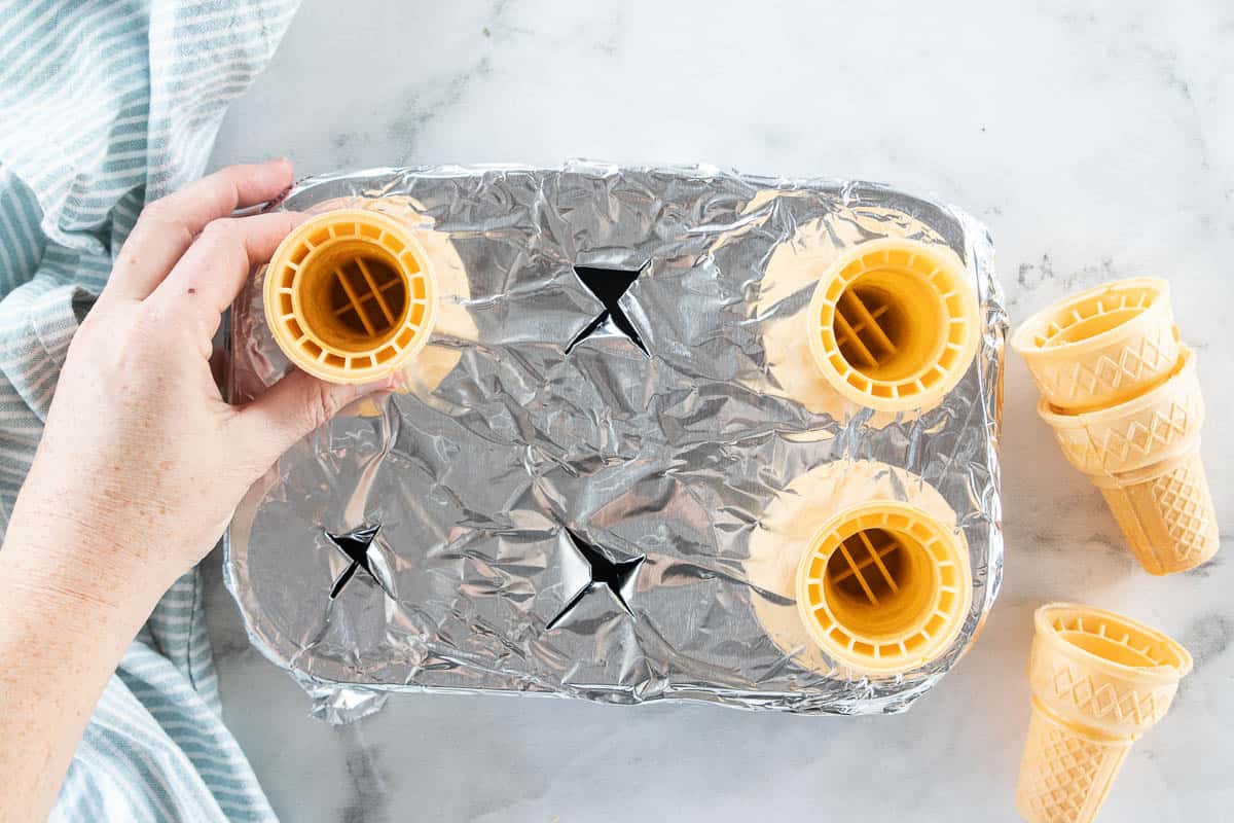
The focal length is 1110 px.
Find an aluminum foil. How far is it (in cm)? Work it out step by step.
Pixel: (588, 452)
Endpoints: (230, 581), (995, 303)
Size in the image = √((995 − 230)² + (581 − 303)²) = 814 px
Actual size ≈ 26.3 cm
Distance from the camera = focal length × actual size / size in the image = 1110 × 26.3 / 814 = 35.9 cm
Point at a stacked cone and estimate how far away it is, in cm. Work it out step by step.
Pixel: (1128, 414)
Endpoints: (1081, 292), (1185, 569)
Size in the image = √((1185 − 1081)² + (569 − 292)²) = 296 px
Actual size ≈ 9.7 cm
Distance from the camera = focal length × actual size / size in the image = 1110 × 9.7 / 296 = 36.4 cm
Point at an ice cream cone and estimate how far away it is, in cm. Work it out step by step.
Pixel: (1149, 469)
Endpoints: (1127, 400), (1186, 568)
Size in the image = √((1186 − 1127)² + (568 − 400)²) = 178 px
Actual size ≈ 6.0 cm
Distance from the camera = focal length × actual size / size in the image = 1110 × 6.0 / 178 = 37.4 cm
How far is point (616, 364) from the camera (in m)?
0.358
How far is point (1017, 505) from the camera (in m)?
0.424
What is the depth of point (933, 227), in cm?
35.8
